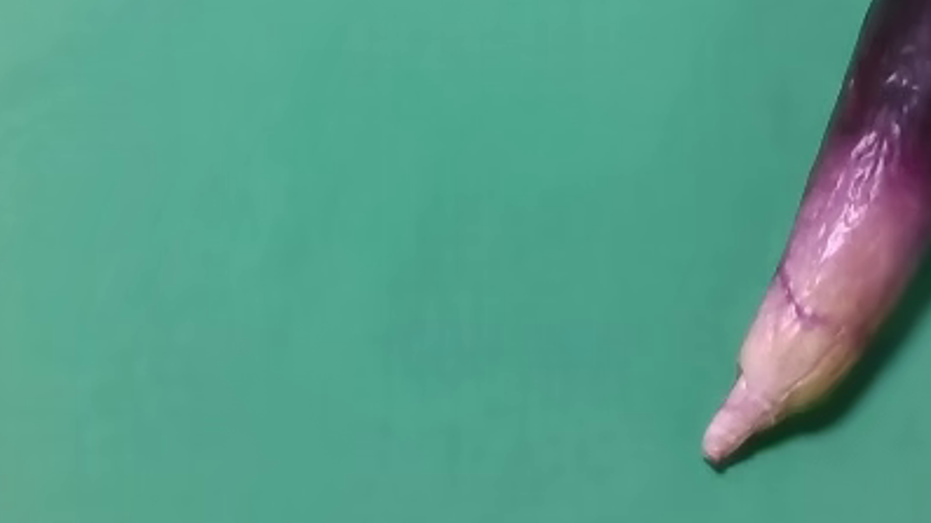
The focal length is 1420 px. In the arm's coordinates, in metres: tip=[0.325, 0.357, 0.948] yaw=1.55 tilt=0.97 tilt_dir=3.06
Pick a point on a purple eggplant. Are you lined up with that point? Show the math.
Purple eggplant: pixel (885, 172)
Spot straight below the gripper: below the image
Error right in the image ≈ 0.107 m
Error up in the image ≈ 0.143 m
Image right, in the arm's axes = (cos(yaw), sin(yaw)) = (cos(1.55), sin(1.55)) = (0.021, 1.000)
Image up, in the arm's axes = (-sin(yaw), cos(yaw)) = (-1.000, 0.021)
Move = error right × image right + error up × image up = 0.107 × (0.021, 1.000) + 0.143 × (-1.000, 0.021) = (-0.141, 0.110) m
Goal = tip + move = (0.325, 0.357) + (-0.141, 0.110) = (0.184, 0.467) m
Length of the move = √((-0.141)² + 0.110²) = 0.179 m
Lined up (within 0.02 m)? 0.179 ≥ 0.02, so no
